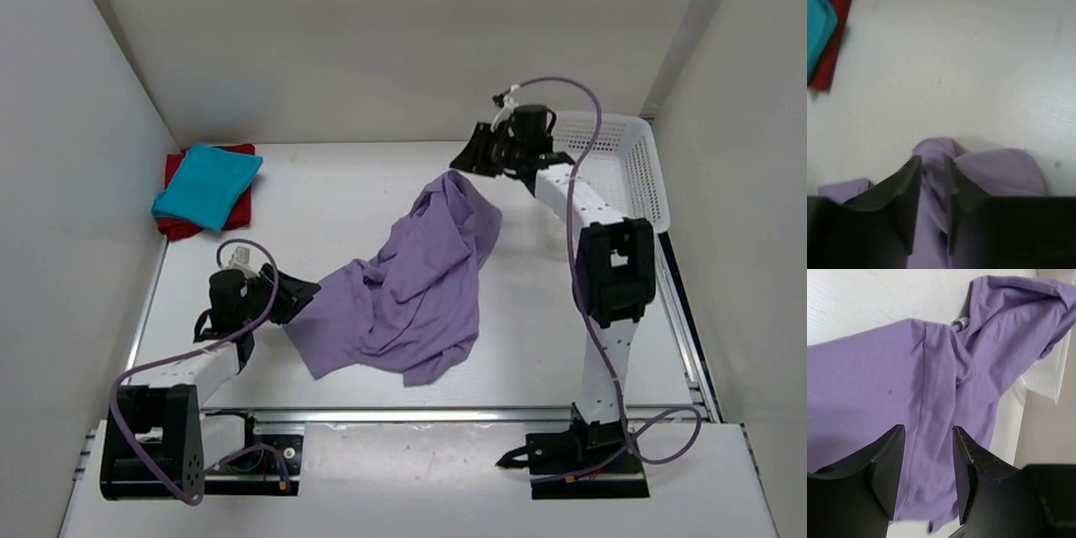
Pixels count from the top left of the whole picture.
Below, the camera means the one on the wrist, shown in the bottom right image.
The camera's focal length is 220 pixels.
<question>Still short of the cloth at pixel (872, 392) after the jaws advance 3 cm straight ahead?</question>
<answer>Yep.</answer>
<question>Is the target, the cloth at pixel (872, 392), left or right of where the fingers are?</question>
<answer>Left.</answer>
